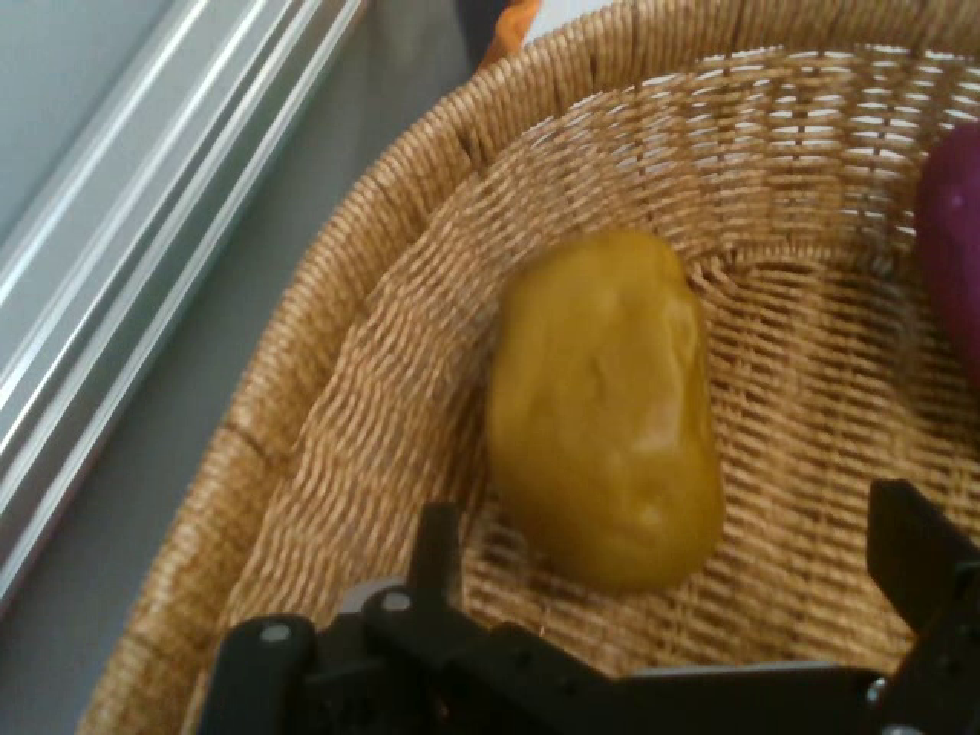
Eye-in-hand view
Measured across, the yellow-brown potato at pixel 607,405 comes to five centimetres.
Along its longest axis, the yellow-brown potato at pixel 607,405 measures nine centimetres.
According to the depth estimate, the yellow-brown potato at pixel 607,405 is twenty-one centimetres from the camera.
